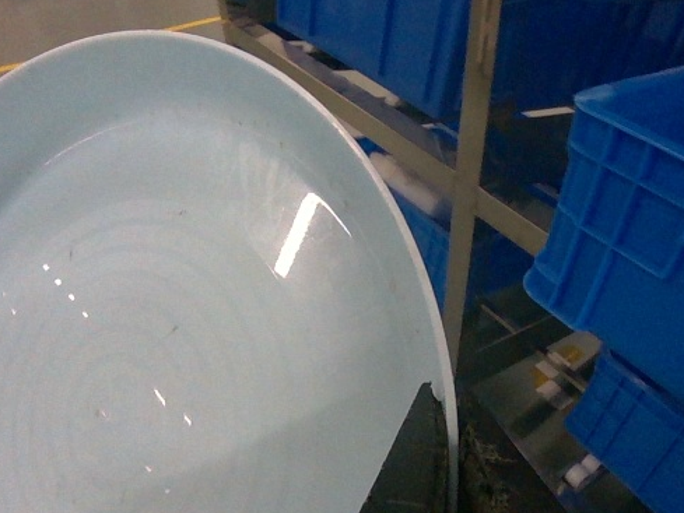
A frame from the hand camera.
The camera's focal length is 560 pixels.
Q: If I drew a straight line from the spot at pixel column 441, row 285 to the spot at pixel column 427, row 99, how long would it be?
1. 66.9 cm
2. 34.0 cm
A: 2.
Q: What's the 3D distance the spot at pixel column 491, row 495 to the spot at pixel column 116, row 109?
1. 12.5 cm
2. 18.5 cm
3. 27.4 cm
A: 1.
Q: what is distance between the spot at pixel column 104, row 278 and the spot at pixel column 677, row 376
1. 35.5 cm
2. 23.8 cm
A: 1.
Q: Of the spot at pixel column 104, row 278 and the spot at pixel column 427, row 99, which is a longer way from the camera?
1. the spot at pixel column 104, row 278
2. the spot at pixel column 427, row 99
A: 2.
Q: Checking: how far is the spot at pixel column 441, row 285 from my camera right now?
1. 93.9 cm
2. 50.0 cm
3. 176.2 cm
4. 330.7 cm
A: 1.
